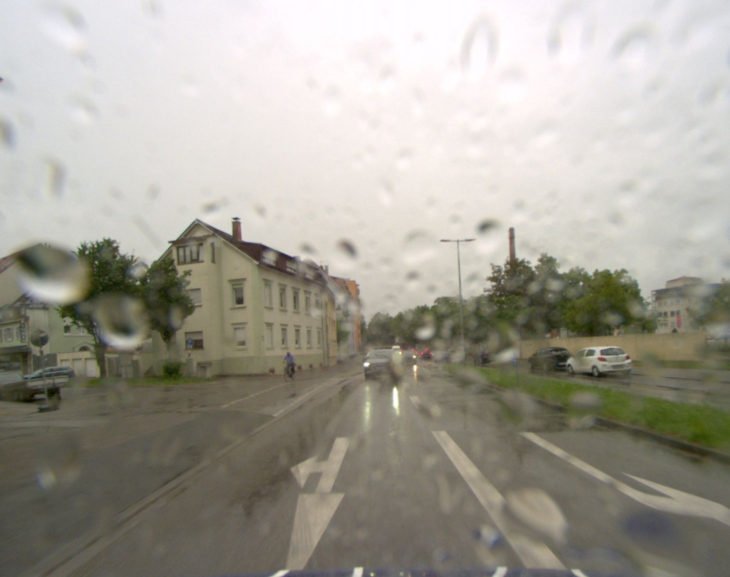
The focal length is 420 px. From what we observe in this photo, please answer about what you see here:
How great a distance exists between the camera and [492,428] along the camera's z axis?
326 inches

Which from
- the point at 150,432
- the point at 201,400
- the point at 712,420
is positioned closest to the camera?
the point at 712,420

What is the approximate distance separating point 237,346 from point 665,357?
30722 millimetres

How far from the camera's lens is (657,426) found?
6990 millimetres

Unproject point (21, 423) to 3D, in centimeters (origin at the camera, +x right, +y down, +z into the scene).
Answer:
(-1019, 398, 1195)

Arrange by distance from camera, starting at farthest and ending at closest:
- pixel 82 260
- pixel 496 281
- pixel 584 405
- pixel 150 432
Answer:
pixel 496 281, pixel 82 260, pixel 584 405, pixel 150 432

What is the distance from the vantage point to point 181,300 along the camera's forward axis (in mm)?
27785

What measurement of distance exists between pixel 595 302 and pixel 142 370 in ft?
125

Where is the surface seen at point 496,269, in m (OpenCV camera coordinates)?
(16.59, -2.11, 54.96)

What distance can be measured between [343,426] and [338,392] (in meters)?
7.81

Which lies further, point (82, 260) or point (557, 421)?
point (82, 260)

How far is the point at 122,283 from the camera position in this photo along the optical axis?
32.5m

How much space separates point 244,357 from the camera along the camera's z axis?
33.6 m

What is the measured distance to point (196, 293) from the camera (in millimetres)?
34229

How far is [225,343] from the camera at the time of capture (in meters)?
34.3

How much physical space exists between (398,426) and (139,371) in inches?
1388

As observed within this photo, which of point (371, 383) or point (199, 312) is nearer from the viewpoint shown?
point (371, 383)

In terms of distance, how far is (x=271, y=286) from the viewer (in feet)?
118

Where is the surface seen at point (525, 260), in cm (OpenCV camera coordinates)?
(1971, -321, 5366)

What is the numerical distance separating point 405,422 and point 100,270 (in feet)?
100

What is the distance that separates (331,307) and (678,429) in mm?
45646

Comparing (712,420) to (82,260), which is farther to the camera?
(82,260)

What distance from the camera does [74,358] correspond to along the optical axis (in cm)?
4385
